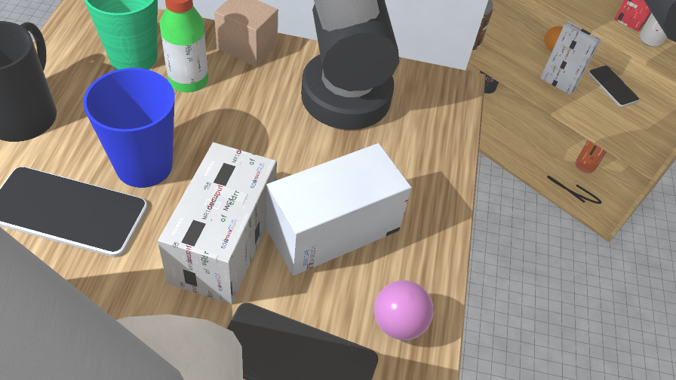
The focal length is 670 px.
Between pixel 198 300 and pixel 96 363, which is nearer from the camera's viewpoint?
pixel 96 363

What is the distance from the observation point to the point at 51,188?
718 millimetres

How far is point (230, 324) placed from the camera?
643 mm

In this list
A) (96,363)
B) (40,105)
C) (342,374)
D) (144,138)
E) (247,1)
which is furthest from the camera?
(247,1)

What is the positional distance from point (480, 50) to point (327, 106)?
1.143 m

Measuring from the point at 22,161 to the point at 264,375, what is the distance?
37.1 centimetres

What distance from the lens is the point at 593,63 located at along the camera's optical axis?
1837mm

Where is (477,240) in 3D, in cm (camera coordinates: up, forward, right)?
(-13.5, 178.5, 37.1)

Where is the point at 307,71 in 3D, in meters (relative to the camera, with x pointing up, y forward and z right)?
(0.145, 0.823, -0.037)

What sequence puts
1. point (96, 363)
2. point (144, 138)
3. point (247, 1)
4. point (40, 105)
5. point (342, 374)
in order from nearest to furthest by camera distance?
point (96, 363) → point (342, 374) → point (144, 138) → point (40, 105) → point (247, 1)

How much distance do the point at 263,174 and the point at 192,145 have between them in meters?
0.157

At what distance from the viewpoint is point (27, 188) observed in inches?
28.17

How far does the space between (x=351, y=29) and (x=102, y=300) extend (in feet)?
1.224

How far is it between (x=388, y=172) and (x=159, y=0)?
2.594ft

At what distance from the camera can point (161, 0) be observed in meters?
1.277

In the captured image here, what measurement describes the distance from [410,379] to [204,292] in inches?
8.50

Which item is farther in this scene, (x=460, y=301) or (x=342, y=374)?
(x=460, y=301)

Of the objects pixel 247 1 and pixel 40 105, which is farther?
pixel 247 1

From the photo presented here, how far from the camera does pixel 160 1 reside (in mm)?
1279

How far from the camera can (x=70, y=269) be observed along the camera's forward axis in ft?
2.203

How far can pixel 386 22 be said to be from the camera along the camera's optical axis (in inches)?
29.19

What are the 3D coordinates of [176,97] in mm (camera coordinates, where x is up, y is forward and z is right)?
(113, 825, -198)

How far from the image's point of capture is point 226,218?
0.628m
